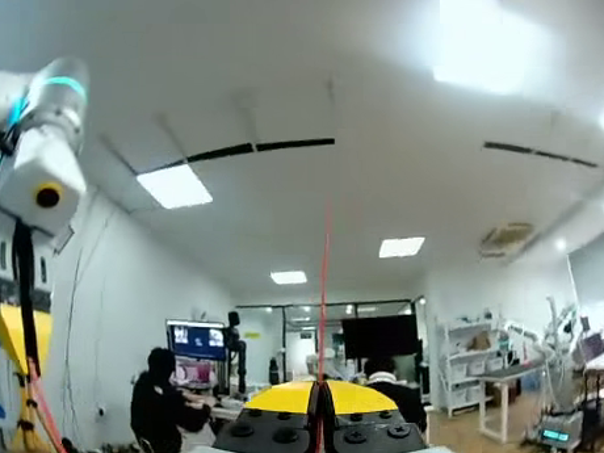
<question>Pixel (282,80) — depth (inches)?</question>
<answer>60.0 inches</answer>
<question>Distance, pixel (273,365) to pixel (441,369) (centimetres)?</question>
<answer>321.3 centimetres</answer>
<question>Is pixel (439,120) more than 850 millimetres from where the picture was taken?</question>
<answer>yes</answer>
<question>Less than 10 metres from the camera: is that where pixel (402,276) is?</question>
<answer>yes</answer>
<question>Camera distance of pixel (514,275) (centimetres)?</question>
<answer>411.8 centimetres</answer>
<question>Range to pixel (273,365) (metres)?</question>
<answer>4.991 metres</answer>
